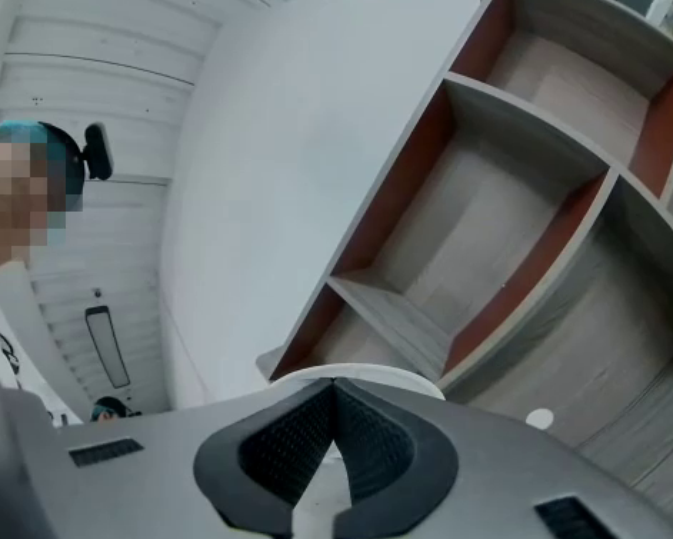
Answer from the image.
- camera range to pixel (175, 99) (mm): 1024
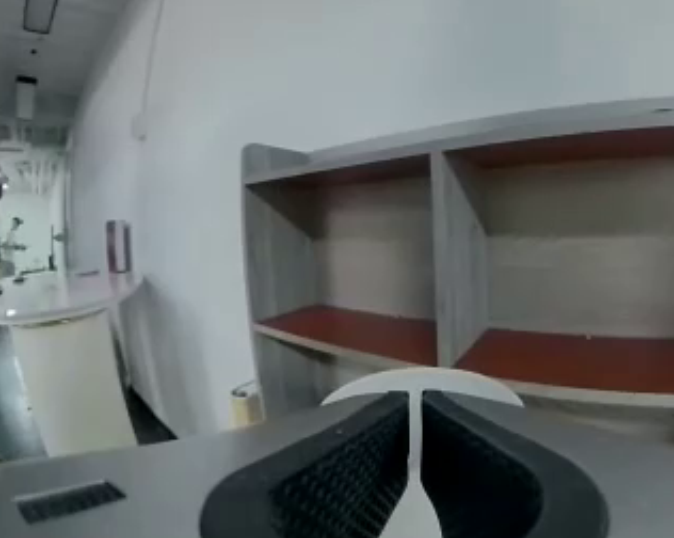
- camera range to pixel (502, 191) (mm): 354
